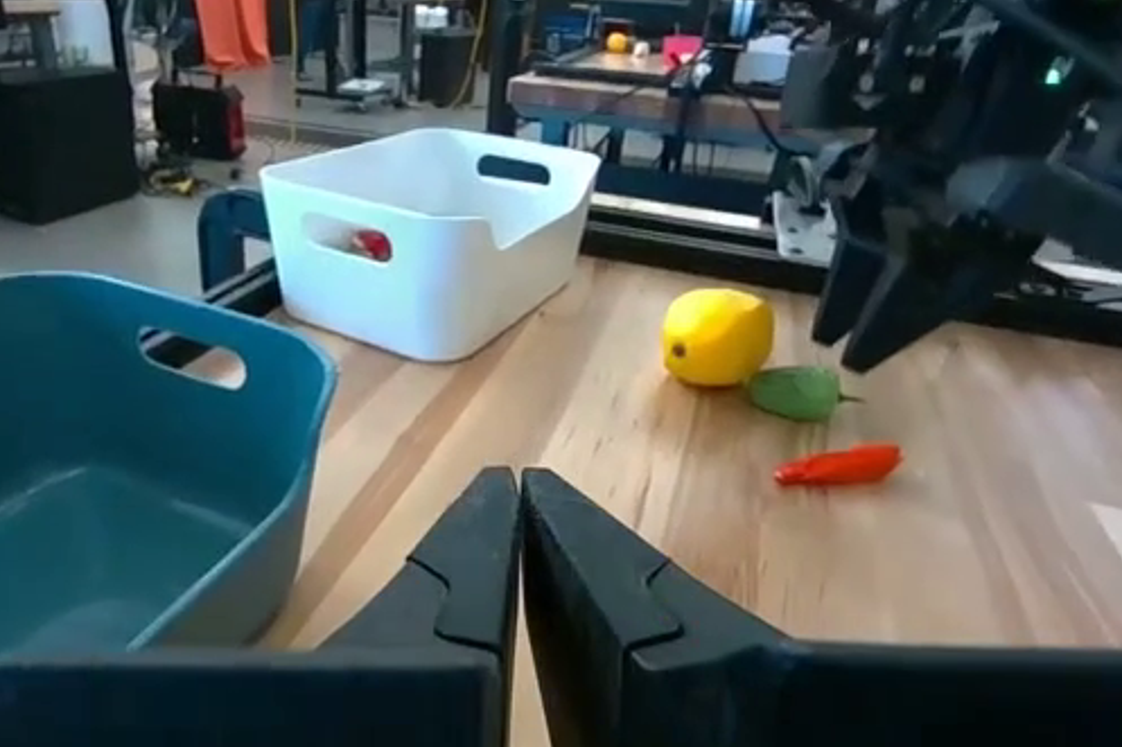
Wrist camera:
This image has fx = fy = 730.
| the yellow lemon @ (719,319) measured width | 6cm. |
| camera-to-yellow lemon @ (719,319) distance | 36cm. |
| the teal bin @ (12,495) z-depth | 26cm. |
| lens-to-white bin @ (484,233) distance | 36cm. |
